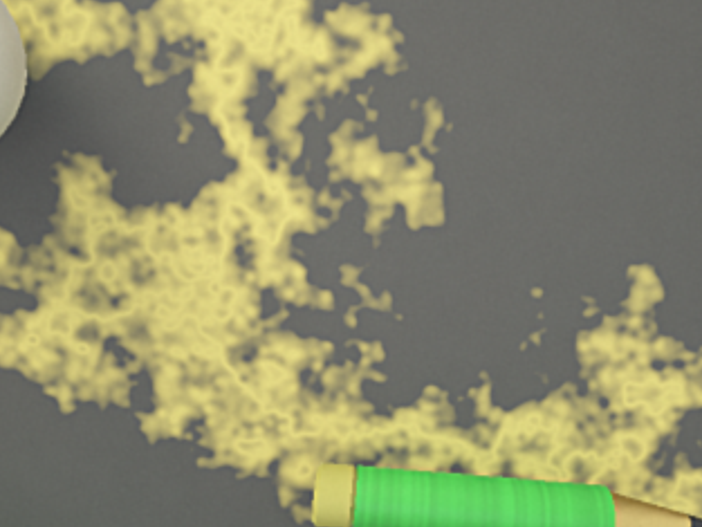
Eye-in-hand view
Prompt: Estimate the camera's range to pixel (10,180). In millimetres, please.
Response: 138 millimetres

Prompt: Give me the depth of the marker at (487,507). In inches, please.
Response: 5.3 inches

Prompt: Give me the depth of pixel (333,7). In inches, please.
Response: 5.1 inches

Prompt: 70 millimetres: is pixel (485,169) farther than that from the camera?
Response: yes

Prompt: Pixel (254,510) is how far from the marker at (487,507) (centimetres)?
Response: 5.4 centimetres

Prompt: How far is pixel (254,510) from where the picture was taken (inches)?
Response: 5.9 inches

